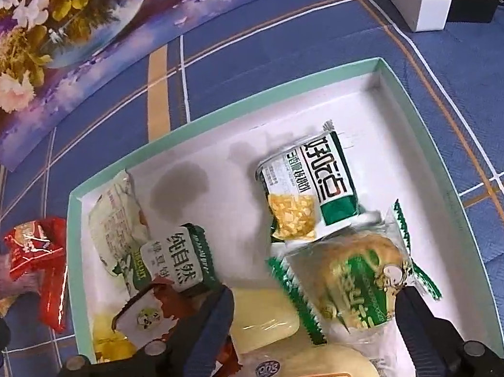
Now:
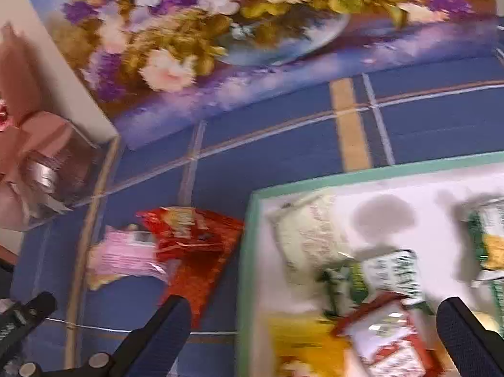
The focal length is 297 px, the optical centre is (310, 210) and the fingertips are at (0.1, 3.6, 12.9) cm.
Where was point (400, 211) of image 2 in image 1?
[193, 179]
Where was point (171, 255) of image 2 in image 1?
[23, 270]
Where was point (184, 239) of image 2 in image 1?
[31, 253]
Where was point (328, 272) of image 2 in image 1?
[119, 262]
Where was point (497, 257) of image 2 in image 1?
[290, 223]
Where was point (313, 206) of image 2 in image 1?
[110, 194]
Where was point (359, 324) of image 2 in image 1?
[126, 318]
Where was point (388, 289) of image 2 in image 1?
[162, 274]
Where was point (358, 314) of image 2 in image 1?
[126, 308]
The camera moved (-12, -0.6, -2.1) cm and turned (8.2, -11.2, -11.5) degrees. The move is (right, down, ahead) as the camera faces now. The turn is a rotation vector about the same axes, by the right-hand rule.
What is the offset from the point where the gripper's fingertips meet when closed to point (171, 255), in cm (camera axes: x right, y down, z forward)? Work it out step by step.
In image 1: (23, 270)
Lens distortion: too large to triangulate
Depth ≈ 25.2 cm
Right of the camera ≈ -12.9 cm
Down from the camera ≈ 4.1 cm
From the fingertips = (right, down, depth) - fingertips = (-12.9, 4.1, 25.2) - (0.1, 3.6, 12.9) = (-13.0, 0.5, 12.3) cm
Between the fingers? no
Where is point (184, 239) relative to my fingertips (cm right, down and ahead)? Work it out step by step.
In image 1: (31, 253)
Lens distortion: too large to triangulate
Depth ≈ 25.9 cm
Right of the camera ≈ -11.8 cm
Down from the camera ≈ 2.7 cm
From the fingertips = (right, down, depth) - fingertips = (-11.8, 2.7, 25.9) - (0.1, 3.6, 12.9) = (-11.9, -0.9, 13.0) cm
Between the fingers? no
